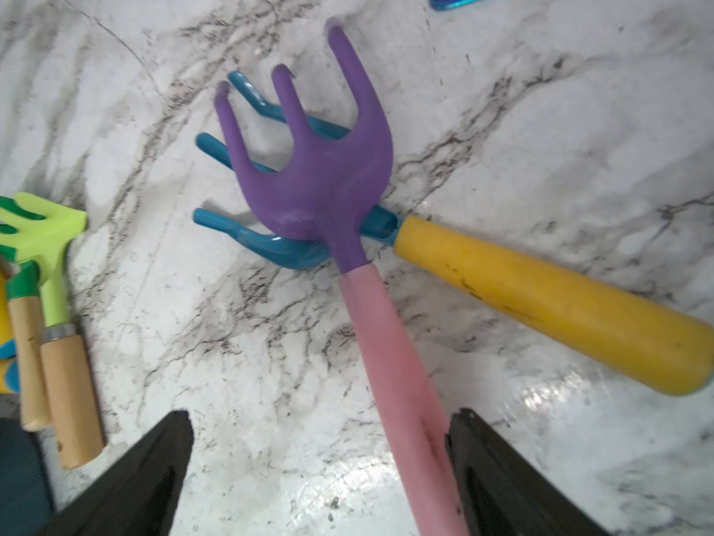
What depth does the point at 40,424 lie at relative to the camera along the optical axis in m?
0.181

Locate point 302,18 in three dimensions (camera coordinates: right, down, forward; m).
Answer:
(-0.031, -0.129, 0.161)

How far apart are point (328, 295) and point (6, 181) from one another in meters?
0.313

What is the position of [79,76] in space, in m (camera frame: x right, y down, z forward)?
(-0.214, -0.138, 0.202)

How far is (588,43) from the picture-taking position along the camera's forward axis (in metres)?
0.133

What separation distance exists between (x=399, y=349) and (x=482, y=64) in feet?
0.405

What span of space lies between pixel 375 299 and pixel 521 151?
0.087 meters

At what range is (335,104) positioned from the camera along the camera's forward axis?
157 mm

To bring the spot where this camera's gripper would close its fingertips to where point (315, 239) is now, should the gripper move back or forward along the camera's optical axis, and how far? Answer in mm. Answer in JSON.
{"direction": "forward", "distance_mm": 37}

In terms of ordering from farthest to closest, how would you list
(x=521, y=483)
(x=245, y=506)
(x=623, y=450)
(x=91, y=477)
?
(x=91, y=477)
(x=245, y=506)
(x=623, y=450)
(x=521, y=483)

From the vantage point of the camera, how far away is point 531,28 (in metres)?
0.137

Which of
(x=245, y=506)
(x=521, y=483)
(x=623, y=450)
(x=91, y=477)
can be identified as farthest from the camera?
(x=91, y=477)

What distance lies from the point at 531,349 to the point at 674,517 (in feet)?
0.223

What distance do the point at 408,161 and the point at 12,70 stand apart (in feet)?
1.162

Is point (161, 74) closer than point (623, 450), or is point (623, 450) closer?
point (623, 450)

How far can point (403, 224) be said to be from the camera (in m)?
0.133

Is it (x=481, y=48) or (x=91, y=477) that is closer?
(x=481, y=48)

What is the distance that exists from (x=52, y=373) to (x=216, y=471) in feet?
0.431

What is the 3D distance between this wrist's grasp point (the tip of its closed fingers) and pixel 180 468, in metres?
0.043

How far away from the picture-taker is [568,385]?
0.135 meters

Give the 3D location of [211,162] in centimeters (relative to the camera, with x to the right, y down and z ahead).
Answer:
(-9.1, -6.1, 17.5)

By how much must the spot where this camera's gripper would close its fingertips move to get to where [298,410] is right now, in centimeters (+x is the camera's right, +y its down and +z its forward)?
(-2.1, 2.4, 6.6)

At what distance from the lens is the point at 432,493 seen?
0.108m

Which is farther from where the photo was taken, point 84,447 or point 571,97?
point 84,447

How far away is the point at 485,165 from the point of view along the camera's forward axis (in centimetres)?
14.2

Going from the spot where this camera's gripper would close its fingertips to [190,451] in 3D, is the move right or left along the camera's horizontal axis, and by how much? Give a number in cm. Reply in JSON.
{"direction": "left", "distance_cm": 4.3}

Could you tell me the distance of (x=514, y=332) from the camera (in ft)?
0.459
